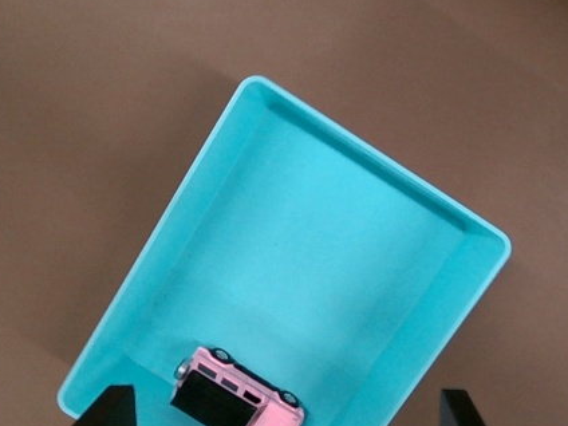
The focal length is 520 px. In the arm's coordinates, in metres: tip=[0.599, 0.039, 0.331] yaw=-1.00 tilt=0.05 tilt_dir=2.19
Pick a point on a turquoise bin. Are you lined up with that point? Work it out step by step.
Turquoise bin: at (300, 255)
Spot straight below the gripper: (329, 234)
Offset right in the image ~ -0.027 m
Offset up in the image ~ -0.020 m
Image right, in the arm's axes = (cos(yaw), sin(yaw)) = (cos(-1.00), sin(-1.00)) = (0.540, -0.841)
Image up, in the arm's axes = (-sin(yaw), cos(yaw)) = (0.841, 0.540)
Move = offset right * image right + offset up * image up = -0.027 * (0.540, -0.841) + (-0.020) * (0.841, 0.540) = (-0.031, 0.012) m
Goal = tip + move = (0.599, 0.039) + (-0.031, 0.012) = (0.568, 0.051) m
Distance to move = sqrt((-0.031)**2 + 0.012**2) = 0.033 m
Lined up (within 0.02 m)? 0.033 >= 0.02, so no
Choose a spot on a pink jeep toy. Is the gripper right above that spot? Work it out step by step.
Pink jeep toy: at (237, 403)
Spot straight below the gripper: (329, 234)
Offset right in the image ~ -0.083 m
Offset up in the image ~ -0.149 m
Image right, in the arm's axes = (cos(yaw), sin(yaw)) = (cos(-1.00), sin(-1.00)) = (0.540, -0.841)
Image up, in the arm's axes = (-sin(yaw), cos(yaw)) = (0.841, 0.540)
Move = offset right * image right + offset up * image up = -0.083 * (0.540, -0.841) + (-0.149) * (0.841, 0.540) = (-0.170, -0.011) m
Goal = tip + move = (0.599, 0.039) + (-0.170, -0.011) = (0.429, 0.028) m
Distance to move = sqrt((-0.170)**2 + (-0.011)**2) = 0.170 m
Lined up (within 0.02 m)? 0.170 >= 0.02, so no
